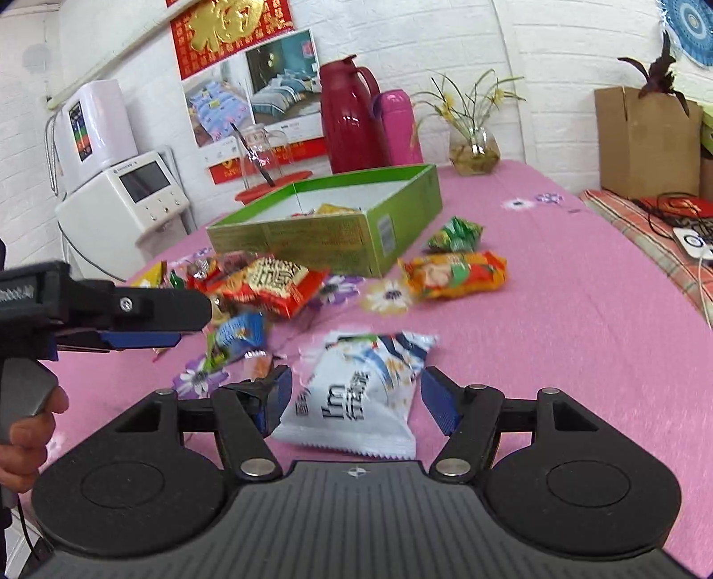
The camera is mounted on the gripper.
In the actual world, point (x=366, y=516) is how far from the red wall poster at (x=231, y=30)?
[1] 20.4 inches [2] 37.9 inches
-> 2
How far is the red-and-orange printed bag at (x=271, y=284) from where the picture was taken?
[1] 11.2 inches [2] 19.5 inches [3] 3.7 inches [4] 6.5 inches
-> 1
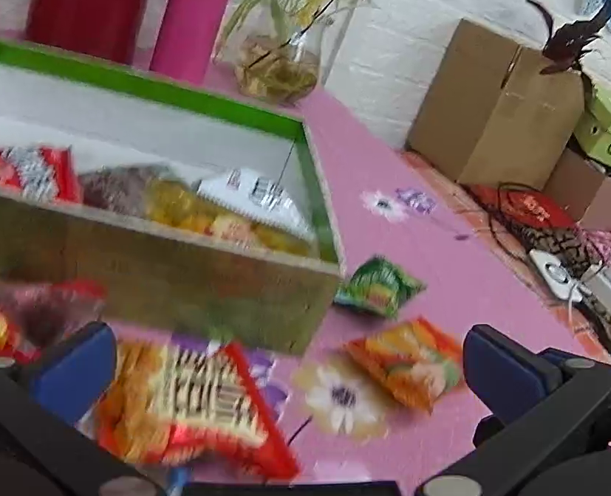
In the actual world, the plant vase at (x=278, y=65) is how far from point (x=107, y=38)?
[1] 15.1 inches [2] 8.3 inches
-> 2
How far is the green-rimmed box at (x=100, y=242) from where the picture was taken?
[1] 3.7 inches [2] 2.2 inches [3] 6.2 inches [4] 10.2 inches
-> 4
